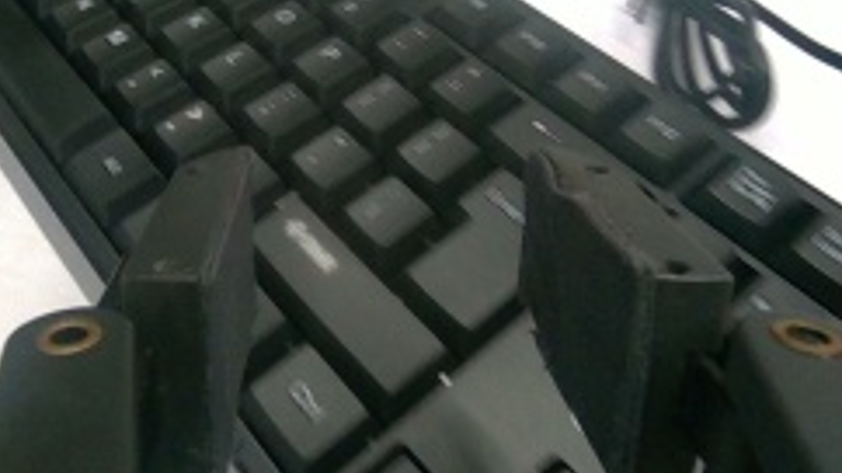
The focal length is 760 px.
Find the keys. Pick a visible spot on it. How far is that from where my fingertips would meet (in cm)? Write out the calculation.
Where the fingertips would meet: pixel (382, 209), depth: about 11.2 cm
Keys: pixel (335, 168), depth: about 16.6 cm
Forward = object depth - fingertip depth = 16.6 - 11.2 = 5.4 cm
Right of the fingertips: about -0.6 cm
Down from the fingertips: about -0.6 cm
Distance = sqrt(forward^2 + right^2 + down^2) = sqrt(5.4^2 + (-0.6)^2 + (-0.6)^2) = 5.5 cm
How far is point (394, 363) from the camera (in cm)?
13.9
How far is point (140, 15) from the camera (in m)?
0.20
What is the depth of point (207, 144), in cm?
17.4
